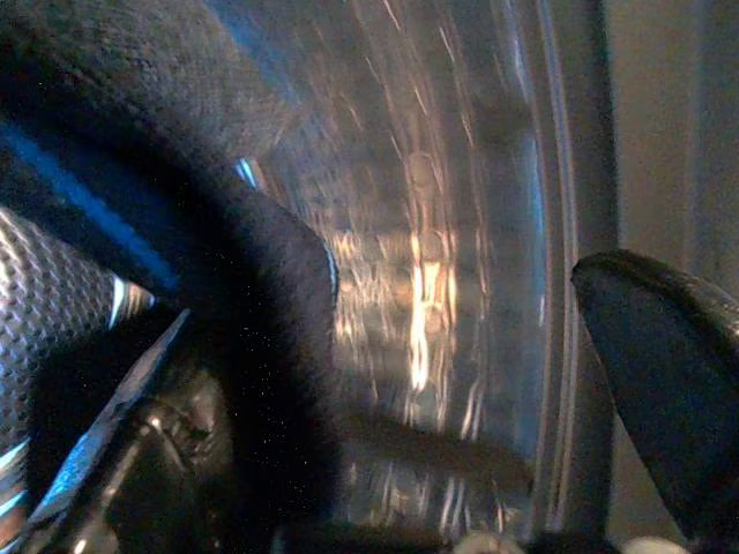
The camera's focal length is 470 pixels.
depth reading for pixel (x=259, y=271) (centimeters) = 6.1
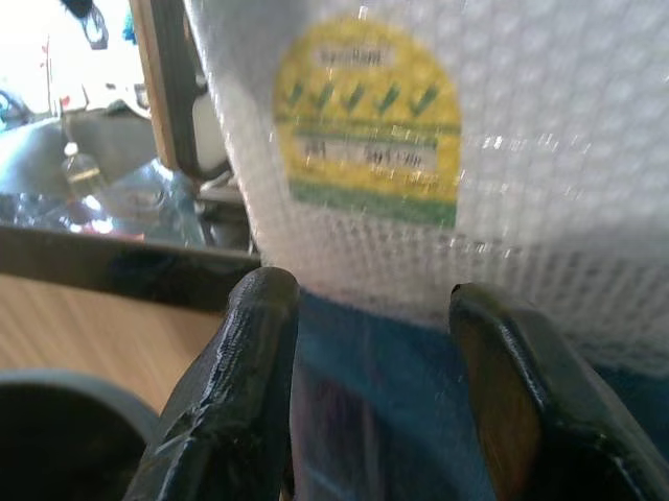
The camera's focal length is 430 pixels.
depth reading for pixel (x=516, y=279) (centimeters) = 18.5
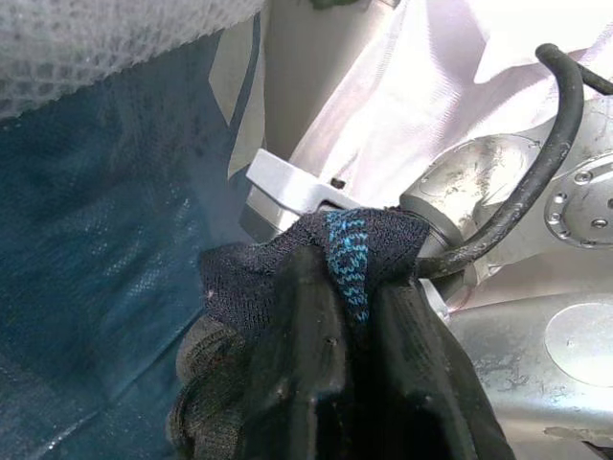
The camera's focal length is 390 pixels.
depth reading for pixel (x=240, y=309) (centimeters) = 11.1
